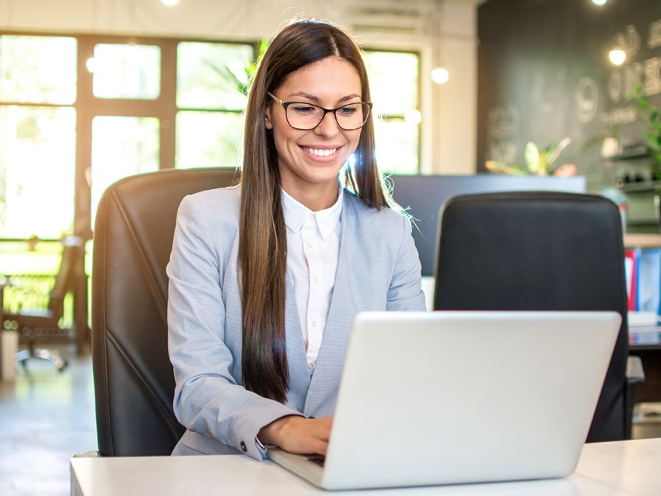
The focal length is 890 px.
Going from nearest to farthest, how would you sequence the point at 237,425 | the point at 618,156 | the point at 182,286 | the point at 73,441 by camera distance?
the point at 237,425 < the point at 182,286 < the point at 73,441 < the point at 618,156

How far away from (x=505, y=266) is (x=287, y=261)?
0.72m

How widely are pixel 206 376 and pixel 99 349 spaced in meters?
0.30

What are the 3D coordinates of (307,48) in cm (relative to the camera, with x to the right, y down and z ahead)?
(-4, -32, 141)

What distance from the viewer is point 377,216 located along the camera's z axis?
1503mm

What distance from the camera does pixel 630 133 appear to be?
6.86 m

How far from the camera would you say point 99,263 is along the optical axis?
149 cm

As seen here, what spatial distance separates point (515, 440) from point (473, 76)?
889 cm

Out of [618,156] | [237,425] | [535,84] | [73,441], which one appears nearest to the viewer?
[237,425]

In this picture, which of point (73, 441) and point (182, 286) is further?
point (73, 441)

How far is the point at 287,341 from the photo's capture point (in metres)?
1.36

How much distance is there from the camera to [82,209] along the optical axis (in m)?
8.71

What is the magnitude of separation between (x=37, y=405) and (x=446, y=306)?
13.3ft

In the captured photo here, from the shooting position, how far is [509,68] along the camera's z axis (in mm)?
8898

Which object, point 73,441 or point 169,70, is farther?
point 169,70

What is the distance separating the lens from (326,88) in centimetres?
141

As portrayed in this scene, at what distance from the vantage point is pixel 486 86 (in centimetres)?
934

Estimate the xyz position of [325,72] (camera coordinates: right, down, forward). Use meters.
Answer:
(-0.01, -0.28, 1.42)

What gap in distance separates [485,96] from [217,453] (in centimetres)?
850

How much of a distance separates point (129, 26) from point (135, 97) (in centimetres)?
67

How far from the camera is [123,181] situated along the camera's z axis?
1.52m

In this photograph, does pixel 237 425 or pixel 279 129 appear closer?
pixel 237 425

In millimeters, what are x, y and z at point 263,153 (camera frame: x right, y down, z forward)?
(-108, -152, 1439)
